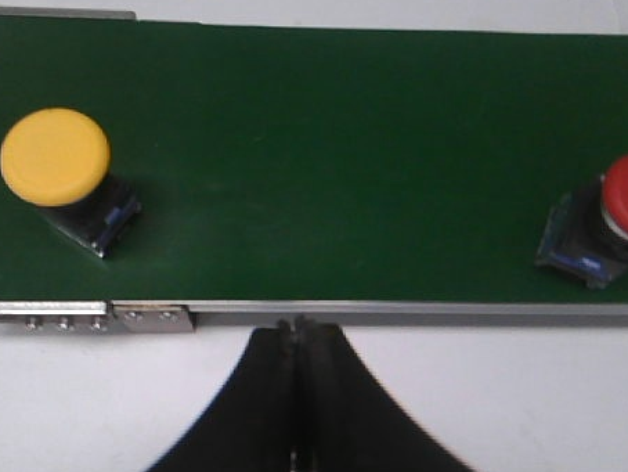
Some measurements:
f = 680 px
closer: pixel (553, 13) or pixel (79, 280): pixel (79, 280)
closer: pixel (361, 458) or pixel (347, 44): pixel (361, 458)
distance from camera to pixel (537, 433) (centimetres): 37.6
real distance pixel (361, 458) to pixel (537, 433) (centimetres): 33.2
